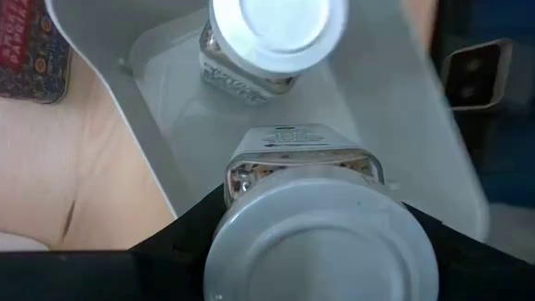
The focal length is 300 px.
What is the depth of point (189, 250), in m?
0.063
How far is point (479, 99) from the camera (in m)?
0.190
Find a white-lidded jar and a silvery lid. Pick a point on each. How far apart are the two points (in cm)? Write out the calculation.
White-lidded jar: pixel (272, 32), depth ≈ 9.0 cm
Silvery lid: pixel (321, 247), depth ≈ 6.1 cm
Gap across the image ≈ 5.5 cm
Depth gap = 9.0 − 6.1 = 2.9 cm
Straight-line distance = √(gap across the image² + depth gap²) = √(5.5² + 2.9²) = 6.2 cm
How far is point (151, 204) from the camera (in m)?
0.198
